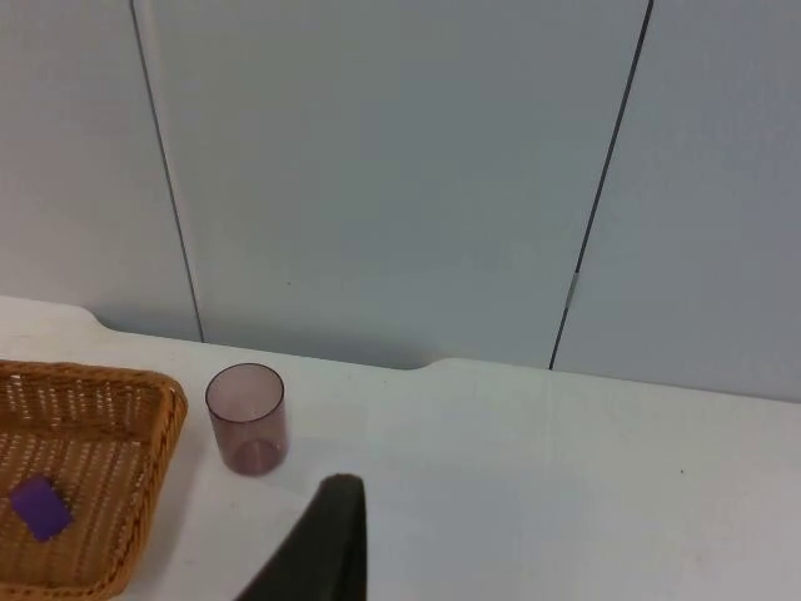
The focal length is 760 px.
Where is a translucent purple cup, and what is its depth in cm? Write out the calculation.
Pixel: (245, 393)
Edges: (242, 365), (250, 474)
Apparent size = √((250 - 242)² + (474 - 365)²) = 109 px
Actual size ≈ 10.0 cm
Depth = focal length × actual size / apparent size = 760 × 10.0 / 109 = 69.7 cm
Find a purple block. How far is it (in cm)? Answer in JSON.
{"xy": [38, 503], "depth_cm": 62.6}
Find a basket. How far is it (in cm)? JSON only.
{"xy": [95, 431], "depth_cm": 71.5}
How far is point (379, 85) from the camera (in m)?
0.631
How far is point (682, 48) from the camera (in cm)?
57.1
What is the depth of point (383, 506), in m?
0.708
